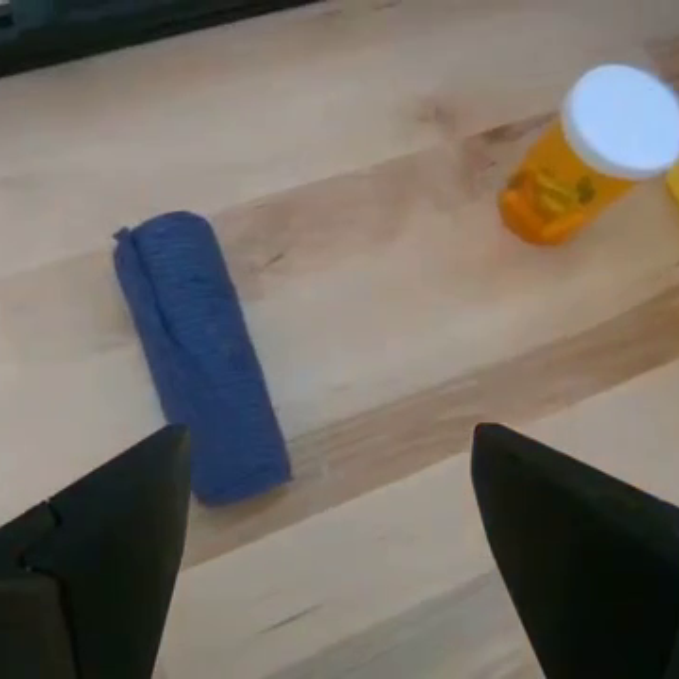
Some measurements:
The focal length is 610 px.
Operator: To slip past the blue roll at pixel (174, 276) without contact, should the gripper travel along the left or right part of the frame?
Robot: right
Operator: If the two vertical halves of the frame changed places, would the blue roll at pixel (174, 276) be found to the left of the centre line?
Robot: no
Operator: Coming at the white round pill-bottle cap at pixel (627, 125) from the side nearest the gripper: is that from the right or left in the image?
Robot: left
